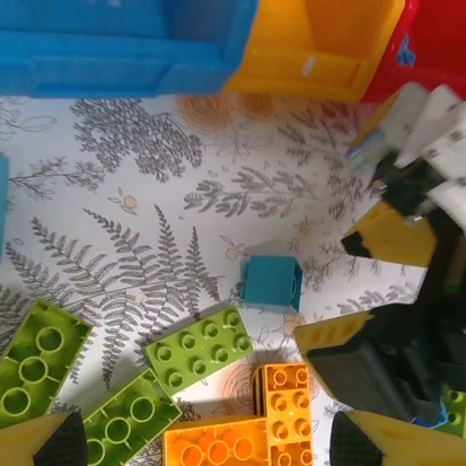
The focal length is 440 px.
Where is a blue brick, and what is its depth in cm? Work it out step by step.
Position in the image: (272, 277)
Opposite edges: (269, 309), (274, 256)
Size in pixels = √((274 - 269)² + (309 - 256)²) = 53 px
True size ≈ 3.3 cm
Depth = focal length × true size / size in pixels = 440 × 3.3 / 53 = 27.4 cm
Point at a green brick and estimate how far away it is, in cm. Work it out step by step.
Position in the image: (27, 380)
Opposite edges: (2, 358), (59, 390)
Size in pixels = √((59 - 2)² + (390 - 358)²) = 65 px
True size ≈ 3.1 cm
Depth = focal length × true size / size in pixels = 440 × 3.1 / 65 = 21.0 cm
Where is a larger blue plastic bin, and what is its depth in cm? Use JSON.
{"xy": [1, 47], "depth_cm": 19.3}
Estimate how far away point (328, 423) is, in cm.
29.9
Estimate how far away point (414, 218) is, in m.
0.171
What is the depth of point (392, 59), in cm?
30.6
